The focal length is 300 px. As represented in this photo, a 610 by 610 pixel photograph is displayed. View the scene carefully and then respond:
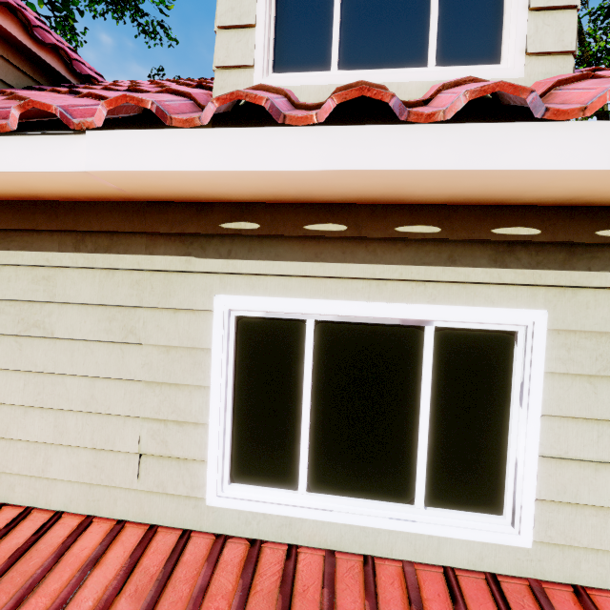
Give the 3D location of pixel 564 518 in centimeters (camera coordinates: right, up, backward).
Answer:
(151, -125, -178)

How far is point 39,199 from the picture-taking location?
2.12 metres

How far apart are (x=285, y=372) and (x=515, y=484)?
1.53 metres

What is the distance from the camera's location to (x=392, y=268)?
6.09ft

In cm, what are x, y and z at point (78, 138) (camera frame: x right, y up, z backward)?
(-116, 85, -156)

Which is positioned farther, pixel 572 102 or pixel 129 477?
pixel 129 477

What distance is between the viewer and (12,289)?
2168 millimetres

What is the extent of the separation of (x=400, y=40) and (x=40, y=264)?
2.79m

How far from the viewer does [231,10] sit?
1.93m

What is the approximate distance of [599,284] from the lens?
1.72 metres

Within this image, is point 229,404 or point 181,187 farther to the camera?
point 229,404

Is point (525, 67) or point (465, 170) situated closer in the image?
point (465, 170)

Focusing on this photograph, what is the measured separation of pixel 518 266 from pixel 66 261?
2.92 m

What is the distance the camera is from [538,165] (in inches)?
51.2

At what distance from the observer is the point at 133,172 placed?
154 centimetres

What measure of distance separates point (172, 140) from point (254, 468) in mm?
2004

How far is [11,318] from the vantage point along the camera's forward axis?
2.18 meters

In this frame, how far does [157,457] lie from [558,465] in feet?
8.20

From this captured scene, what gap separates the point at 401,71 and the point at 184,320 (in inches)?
81.5

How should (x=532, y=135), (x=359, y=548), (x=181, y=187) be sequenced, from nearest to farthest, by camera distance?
(x=532, y=135), (x=181, y=187), (x=359, y=548)

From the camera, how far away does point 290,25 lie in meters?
1.95

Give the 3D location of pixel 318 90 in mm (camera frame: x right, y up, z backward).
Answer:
(85, 1322, -1876)

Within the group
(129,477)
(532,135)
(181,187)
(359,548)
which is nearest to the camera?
(532,135)
